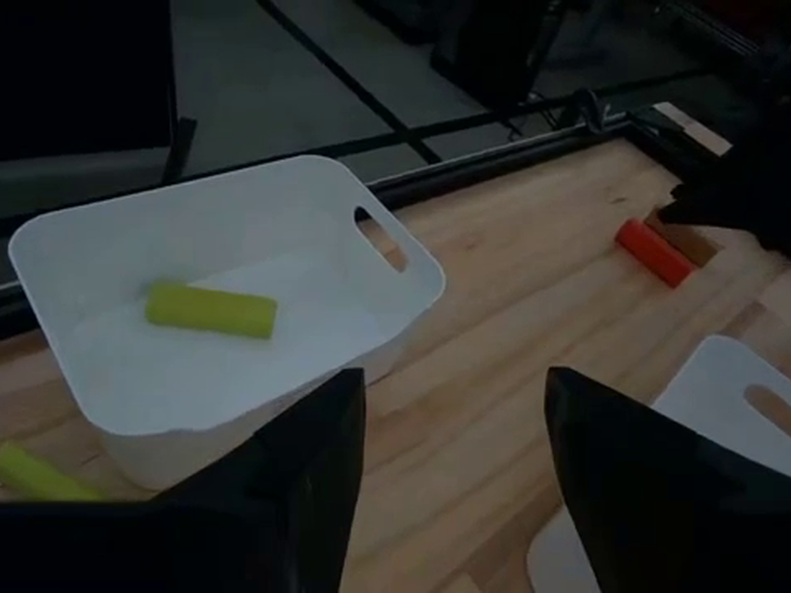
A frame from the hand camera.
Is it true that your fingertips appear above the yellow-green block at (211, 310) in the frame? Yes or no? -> No
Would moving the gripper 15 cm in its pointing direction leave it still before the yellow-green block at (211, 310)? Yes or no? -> Yes
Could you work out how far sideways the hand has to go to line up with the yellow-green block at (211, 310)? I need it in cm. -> 13.6 cm to the left
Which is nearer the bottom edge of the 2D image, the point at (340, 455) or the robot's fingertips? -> The point at (340, 455)
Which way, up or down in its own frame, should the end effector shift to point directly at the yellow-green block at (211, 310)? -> Down
